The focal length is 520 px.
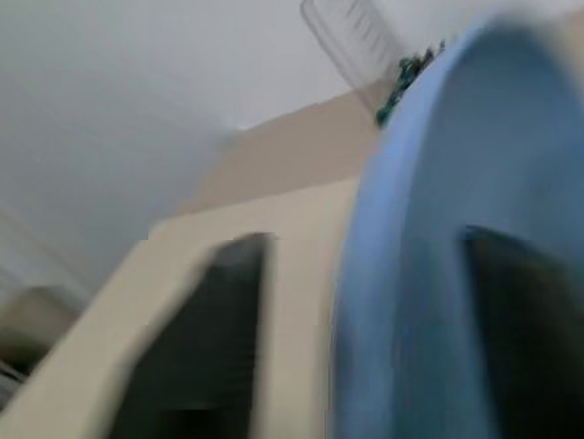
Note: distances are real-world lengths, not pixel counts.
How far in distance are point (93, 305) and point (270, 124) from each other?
35.3 cm

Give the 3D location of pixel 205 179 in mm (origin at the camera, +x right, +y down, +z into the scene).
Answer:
(-126, -59, 778)

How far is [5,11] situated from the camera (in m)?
0.850

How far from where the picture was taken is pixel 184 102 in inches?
32.75

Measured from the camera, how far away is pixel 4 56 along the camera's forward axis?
3.046 feet

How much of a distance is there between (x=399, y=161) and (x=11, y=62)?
1.028m

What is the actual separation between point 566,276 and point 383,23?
561 mm

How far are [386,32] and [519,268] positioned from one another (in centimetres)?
55.9

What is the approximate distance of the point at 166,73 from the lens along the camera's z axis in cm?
80.4

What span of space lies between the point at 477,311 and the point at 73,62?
0.918 meters

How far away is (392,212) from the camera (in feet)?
0.272

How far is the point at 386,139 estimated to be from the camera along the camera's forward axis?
94mm

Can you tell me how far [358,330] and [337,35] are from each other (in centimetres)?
51.5

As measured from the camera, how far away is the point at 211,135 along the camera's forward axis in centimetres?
86.1

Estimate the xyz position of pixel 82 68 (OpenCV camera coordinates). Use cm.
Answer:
(-34.4, -24.8, 86.9)

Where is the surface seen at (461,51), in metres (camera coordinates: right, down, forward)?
(0.036, -0.036, 0.111)

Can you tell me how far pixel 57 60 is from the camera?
2.887 feet

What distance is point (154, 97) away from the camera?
85.1cm
